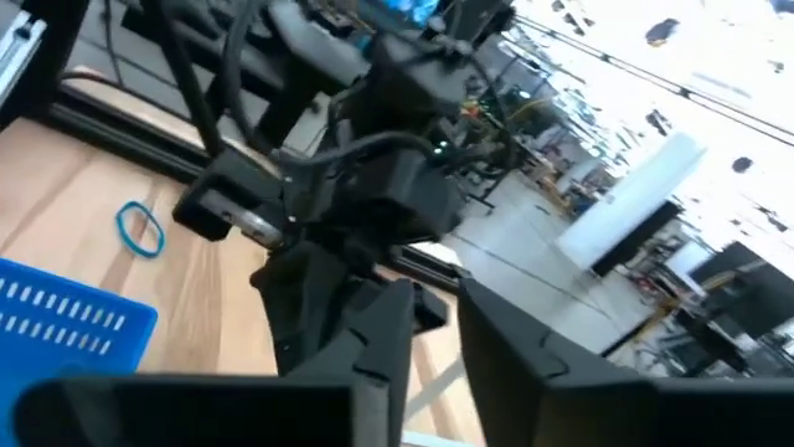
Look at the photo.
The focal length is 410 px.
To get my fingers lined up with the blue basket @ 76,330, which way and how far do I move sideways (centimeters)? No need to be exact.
Best guess: 24 cm left.

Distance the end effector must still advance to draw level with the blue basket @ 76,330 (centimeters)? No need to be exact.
14 cm or so.

